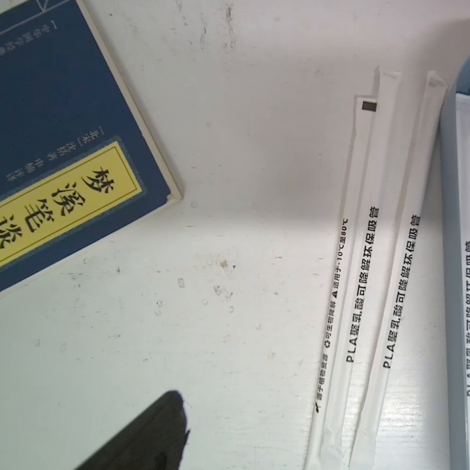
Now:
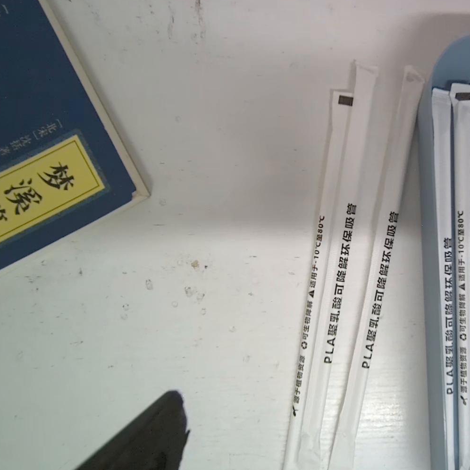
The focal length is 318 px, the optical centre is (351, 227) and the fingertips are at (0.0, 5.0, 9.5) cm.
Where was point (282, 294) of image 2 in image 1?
[306, 294]
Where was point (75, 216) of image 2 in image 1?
[115, 217]
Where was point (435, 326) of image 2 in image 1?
[457, 329]
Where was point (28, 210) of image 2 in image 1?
[73, 211]
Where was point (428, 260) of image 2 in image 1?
[450, 263]
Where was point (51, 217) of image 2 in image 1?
[93, 218]
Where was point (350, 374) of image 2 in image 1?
[371, 374]
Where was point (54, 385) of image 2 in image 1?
[93, 376]
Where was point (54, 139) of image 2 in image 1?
[96, 146]
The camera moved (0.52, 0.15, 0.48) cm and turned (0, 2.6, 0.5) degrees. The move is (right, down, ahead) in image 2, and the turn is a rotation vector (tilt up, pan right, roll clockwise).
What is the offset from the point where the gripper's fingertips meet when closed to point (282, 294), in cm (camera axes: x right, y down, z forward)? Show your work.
Match in image 1: (306, 294)
Lens distortion: small
With the camera's turn undone = (306, 294) rotated by (0, -2.6, -0.5) degrees = (292, 295)
Shift in x = 292 - 282 = 10 px
Pixels from centre = 292 - 351 = -59 px
Depth = (focal length * move right - pixels from centre * move ahead) / shift = (318 * 0.52 - (-59) * 0.48) / 10 = (165.36 - (-28.32)) / 10 = 193.68 / 10 = 19.4 cm
Right of the camera ≈ -4.2 cm
Down from the camera ≈ 3.8 cm
From the fingertips = (right, down, depth) - fingertips = (-4.2, 3.8, 19.4) - (0.0, 5.0, 9.5) = (-4.2, -1.2, 9.9) cm
Between the fingers? no
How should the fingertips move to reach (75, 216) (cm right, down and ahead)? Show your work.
Match in image 1: (115, 217)
Lens distortion: small
With the camera's turn undone = (115, 217) rotated by (0, -2.6, -0.5) degrees = (92, 219)
Shift in x = 92 - 75 = 17 px
Pixels from centre = 92 - 351 = -259 px
Depth = (focal length * move right - pixels from centre * move ahead) / shift = (318 * 0.52 - (-259) * 0.48) / 17 = (165.36 - (-124.32)) / 17 = 289.68 / 17 = 17.0 cm
Right of the camera = (x - centre x) * depth / focal length = (75 - 351) * 17.0 / 318 = -14.8 cm
Down from the camera = (y - centre y) * depth / focal length = (216 - 227) * 17.0 / 318 = -0.6 cm
From the fingertips = (right, down, depth) - fingertips = (-14.8, -0.6, 17.0) - (0.0, 5.0, 9.5) = (-14.8, -5.6, 7.5) cm
Between the fingers? no
